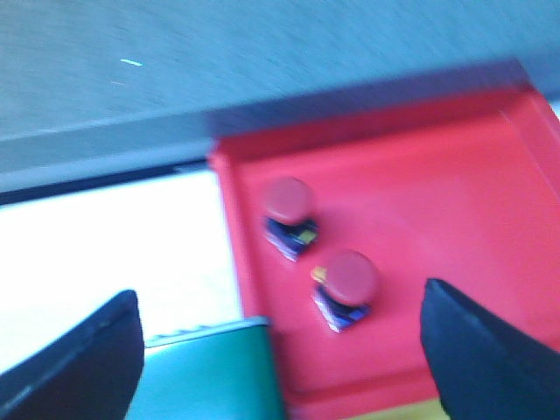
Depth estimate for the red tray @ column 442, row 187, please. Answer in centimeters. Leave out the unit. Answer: 41.7
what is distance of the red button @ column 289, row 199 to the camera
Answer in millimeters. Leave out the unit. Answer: 327
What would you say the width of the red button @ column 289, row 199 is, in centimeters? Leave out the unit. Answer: 3.8
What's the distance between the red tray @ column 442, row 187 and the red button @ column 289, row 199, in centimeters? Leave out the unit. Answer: 17.5
